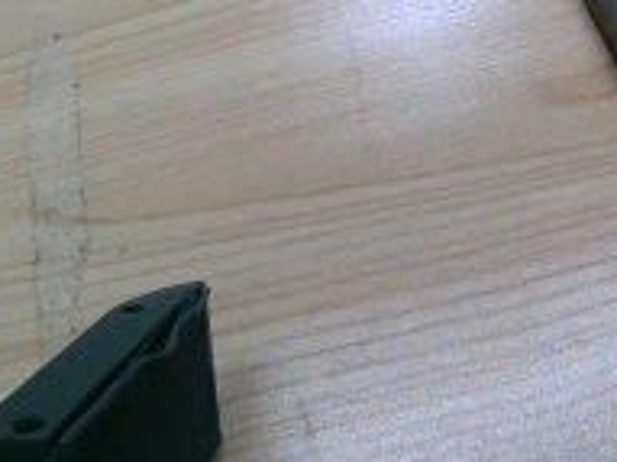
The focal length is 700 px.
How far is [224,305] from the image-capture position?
11.5 centimetres

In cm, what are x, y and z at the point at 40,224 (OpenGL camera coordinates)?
(-4.4, 0.1, -12.9)

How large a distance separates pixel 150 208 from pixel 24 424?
0.211 ft

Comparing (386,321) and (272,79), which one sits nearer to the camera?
(386,321)

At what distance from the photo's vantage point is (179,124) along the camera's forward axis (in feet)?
0.449

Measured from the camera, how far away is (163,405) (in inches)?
3.07

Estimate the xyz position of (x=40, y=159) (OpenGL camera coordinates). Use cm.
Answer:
(-4.7, 1.2, -13.7)

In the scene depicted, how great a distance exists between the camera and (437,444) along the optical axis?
97mm

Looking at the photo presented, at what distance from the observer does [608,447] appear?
0.303ft

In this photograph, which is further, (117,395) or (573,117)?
(573,117)

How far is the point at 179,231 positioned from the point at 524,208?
0.059 metres

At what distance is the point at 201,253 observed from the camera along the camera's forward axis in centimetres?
12.1

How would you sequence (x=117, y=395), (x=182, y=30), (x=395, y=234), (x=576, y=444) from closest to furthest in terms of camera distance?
(x=117, y=395), (x=576, y=444), (x=395, y=234), (x=182, y=30)

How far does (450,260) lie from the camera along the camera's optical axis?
0.113m

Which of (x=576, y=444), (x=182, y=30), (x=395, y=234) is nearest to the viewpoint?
(x=576, y=444)

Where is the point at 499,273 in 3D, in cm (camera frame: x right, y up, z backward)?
(3.1, -0.7, -11.0)

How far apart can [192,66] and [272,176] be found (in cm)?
3.2

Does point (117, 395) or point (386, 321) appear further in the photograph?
point (386, 321)

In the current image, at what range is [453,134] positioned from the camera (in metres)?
0.126

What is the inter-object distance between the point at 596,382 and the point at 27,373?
8.7 cm

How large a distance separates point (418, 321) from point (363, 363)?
0.011 metres

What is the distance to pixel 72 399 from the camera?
6.9 centimetres

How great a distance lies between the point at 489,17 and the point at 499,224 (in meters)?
0.049
